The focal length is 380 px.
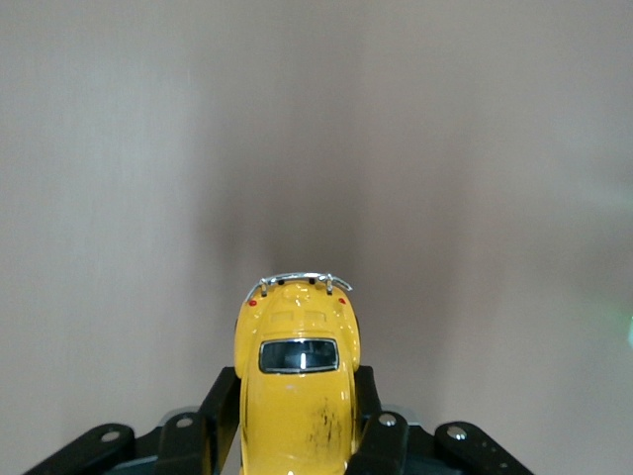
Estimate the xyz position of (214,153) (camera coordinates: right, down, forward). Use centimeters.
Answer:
(-7.7, -6.4, 27.8)

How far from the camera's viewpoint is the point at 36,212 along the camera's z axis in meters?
0.252

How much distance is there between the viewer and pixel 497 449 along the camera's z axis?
0.329ft

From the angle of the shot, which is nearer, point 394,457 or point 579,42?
point 394,457

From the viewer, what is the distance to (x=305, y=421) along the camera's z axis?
0.397ft

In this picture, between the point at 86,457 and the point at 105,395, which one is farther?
the point at 105,395

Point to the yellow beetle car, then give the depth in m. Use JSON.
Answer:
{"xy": [297, 396], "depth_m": 0.121}

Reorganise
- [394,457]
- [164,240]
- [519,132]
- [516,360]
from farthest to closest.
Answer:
[516,360], [519,132], [164,240], [394,457]

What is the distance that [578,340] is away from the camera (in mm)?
409

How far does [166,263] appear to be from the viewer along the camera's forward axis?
0.280 meters

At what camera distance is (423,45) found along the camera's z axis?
31.0 cm

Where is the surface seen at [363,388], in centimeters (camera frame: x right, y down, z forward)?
(1.6, 5.3, 13.9)

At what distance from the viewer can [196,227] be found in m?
0.282

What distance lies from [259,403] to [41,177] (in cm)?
22.8

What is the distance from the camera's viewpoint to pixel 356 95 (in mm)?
301

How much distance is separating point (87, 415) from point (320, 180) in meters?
0.248

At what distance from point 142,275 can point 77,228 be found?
0.053 m

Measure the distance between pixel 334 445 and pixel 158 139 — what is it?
23.0cm
